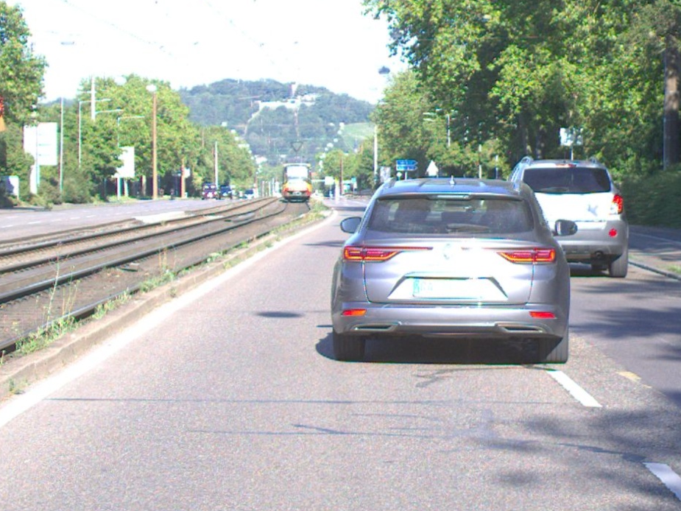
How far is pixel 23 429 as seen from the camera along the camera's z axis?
48.9 feet

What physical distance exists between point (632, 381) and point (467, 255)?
1742 mm

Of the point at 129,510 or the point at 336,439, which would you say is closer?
the point at 129,510

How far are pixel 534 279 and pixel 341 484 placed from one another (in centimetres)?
588

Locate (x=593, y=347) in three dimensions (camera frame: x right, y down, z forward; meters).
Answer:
(2.24, 0.81, 22.29)

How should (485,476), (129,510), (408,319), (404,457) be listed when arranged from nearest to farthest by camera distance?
(129,510), (485,476), (404,457), (408,319)

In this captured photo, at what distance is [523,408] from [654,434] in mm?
1492

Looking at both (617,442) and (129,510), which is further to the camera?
(617,442)

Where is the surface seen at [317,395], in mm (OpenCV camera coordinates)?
(-157, 954, 17435)

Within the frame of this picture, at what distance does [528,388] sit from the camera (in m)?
18.1

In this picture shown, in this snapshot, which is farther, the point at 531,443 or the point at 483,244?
the point at 483,244

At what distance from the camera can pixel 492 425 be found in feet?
50.4

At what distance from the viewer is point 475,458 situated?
13.7m

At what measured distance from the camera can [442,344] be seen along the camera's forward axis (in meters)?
18.1

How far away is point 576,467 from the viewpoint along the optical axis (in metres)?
13.3

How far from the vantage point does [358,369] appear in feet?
62.1

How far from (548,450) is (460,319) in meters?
4.34

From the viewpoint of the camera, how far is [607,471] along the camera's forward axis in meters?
13.1

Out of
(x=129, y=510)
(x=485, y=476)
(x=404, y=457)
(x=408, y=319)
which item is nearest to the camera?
(x=129, y=510)

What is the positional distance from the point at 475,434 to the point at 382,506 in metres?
3.33

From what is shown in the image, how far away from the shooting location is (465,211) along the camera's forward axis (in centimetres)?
1845

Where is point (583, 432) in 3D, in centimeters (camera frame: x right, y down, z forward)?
(145, 105, 1506)

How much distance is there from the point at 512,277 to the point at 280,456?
16.2ft
